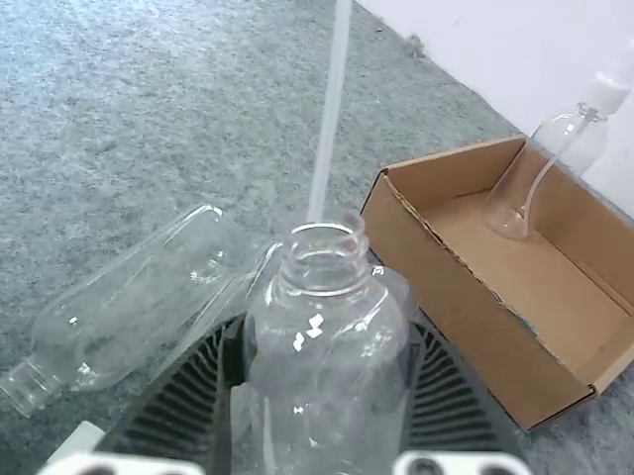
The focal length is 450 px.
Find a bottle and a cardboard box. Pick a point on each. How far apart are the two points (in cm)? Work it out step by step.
Bottle: pixel (571, 141), depth ≈ 28.8 cm
Cardboard box: pixel (536, 311), depth ≈ 29.7 cm
Offset across the image ≈ 11.2 cm
Depth offset = 29.7 - 28.8 = 0.9 cm
Total distance = √(offset across the image² + depth offset²) = √(11.2² + 0.9²) = 11.2 cm
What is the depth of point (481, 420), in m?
0.084
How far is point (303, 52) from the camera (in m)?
0.459
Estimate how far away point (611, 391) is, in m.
0.271
